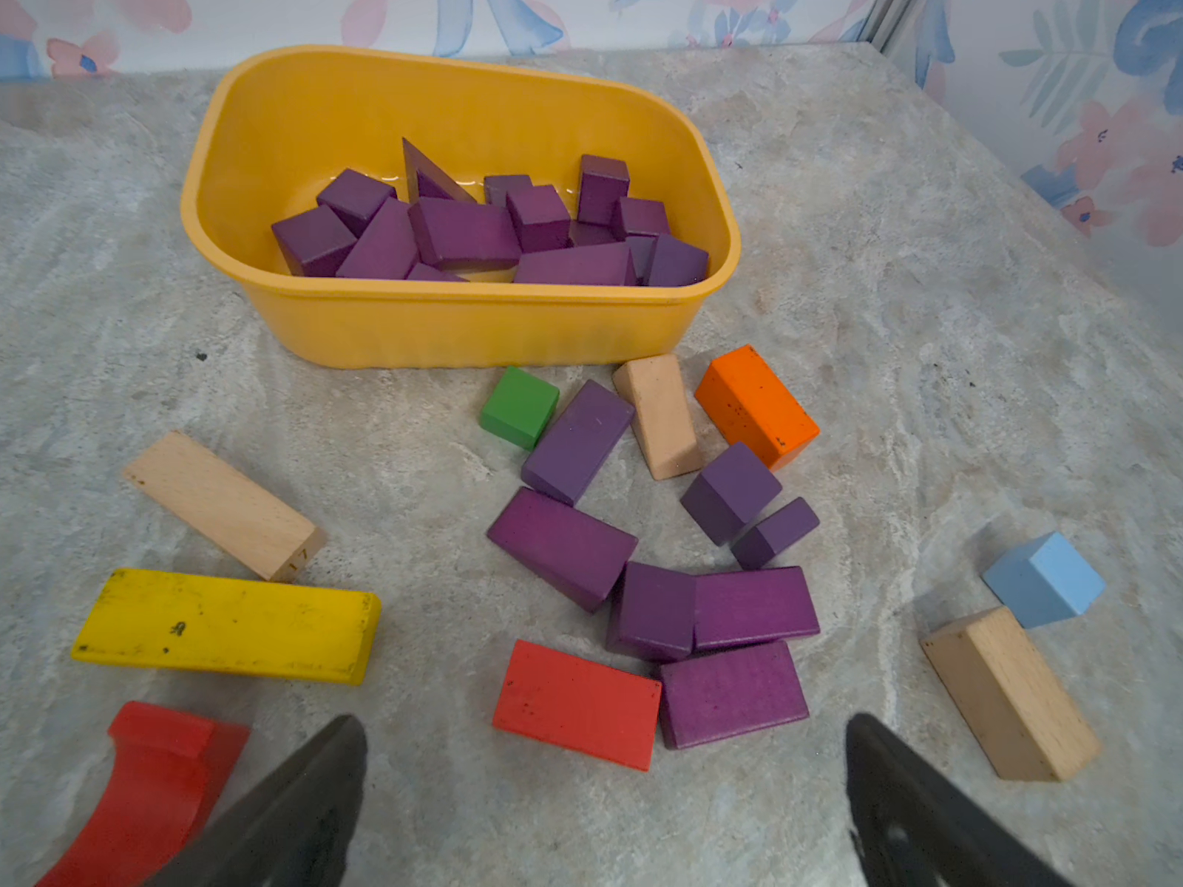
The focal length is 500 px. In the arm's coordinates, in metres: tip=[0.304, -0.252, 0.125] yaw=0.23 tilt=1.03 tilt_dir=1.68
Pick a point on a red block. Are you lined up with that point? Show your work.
Red block: at (575, 703)
Going straight down, the gripper lands at: (557, 752)
Gap right in the picture ≈ 0.006 m
Gap up in the picture ≈ 0.015 m
Picture right, in the arm's axes = (cos(yaw), sin(yaw)) = (cos(0.23), sin(0.23)) = (0.974, 0.228)
Picture up, in the arm's axes = (-sin(yaw), cos(yaw)) = (-0.228, 0.974)
Move = gap right · picture right + gap up · picture up = 0.006 · (0.974, 0.228) + 0.015 · (-0.228, 0.974) = (0.002, 0.016) m
Goal = tip + move = (0.304, -0.252) + (0.002, 0.016) = (0.306, -0.236) m
Distance to move = √(0.002² + 0.016²) = 0.016 m
Lined up (within 0.02 m)? 0.016 < 0.02, so yes
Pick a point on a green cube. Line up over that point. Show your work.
Green cube: at (520, 407)
Going straight down, the gripper lands at: (557, 752)
Gap right in the picture ≈ -0.026 m
Gap up in the picture ≈ 0.136 m
Picture right, in the arm's axes = (cos(yaw), sin(yaw)) = (cos(0.23), sin(0.23)) = (0.974, 0.228)
Picture up, in the arm's axes = (-sin(yaw), cos(yaw)) = (-0.228, 0.974)
Move = gap right · picture right + gap up · picture up = -0.026 · (0.974, 0.228) + 0.136 · (-0.228, 0.974) = (-0.056, 0.127) m
Goal = tip + move = (0.304, -0.252) + (-0.056, 0.127) = (0.248, -0.125) m
Distance to move = √((-0.056)² + 0.127²) = 0.139 m
Lined up before the move (within 0.02 m)? 0.139 ≥ 0.02, so no
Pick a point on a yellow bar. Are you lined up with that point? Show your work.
Yellow bar: at (226, 625)
Going straight down, the gripper lands at: (557, 752)
Gap right in the picture ≈ -0.120 m
Gap up in the picture ≈ 0.037 m
Picture right, in the arm's axes = (cos(yaw), sin(yaw)) = (cos(0.23), sin(0.23)) = (0.974, 0.228)
Picture up, in the arm's axes = (-sin(yaw), cos(yaw)) = (-0.228, 0.974)
Move = gap right · picture right + gap up · picture up = -0.120 · (0.974, 0.228) + 0.037 · (-0.228, 0.974) = (-0.125, 0.009) m
Goal = tip + move = (0.304, -0.252) + (-0.125, 0.009) = (0.179, -0.243) m
Distance to move = √((-0.125)² + 0.009²) = 0.125 m
Lined up (within 0.02 m)? 0.125 ≥ 0.02, so no
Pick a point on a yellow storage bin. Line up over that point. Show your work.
Yellow storage bin: at (446, 326)
Going straight down, the gripper lands at: (557, 752)
Gap right in the picture ≈ -0.061 m
Gap up in the picture ≈ 0.154 m
Picture right, in the arm's axes = (cos(yaw), sin(yaw)) = (cos(0.23), sin(0.23)) = (0.974, 0.228)
Picture up, in the arm's axes = (-sin(yaw), cos(yaw)) = (-0.228, 0.974)
Move = gap right · picture right + gap up · picture up = -0.061 · (0.974, 0.228) + 0.154 · (-0.228, 0.974) = (-0.095, 0.136) m
Goal = tip + move = (0.304, -0.252) + (-0.095, 0.136) = (0.209, -0.116) m
Distance to move = √((-0.095)² + 0.136²) = 0.166 m
Lined up before the move (within 0.02 m)? 0.166 ≥ 0.02, so no
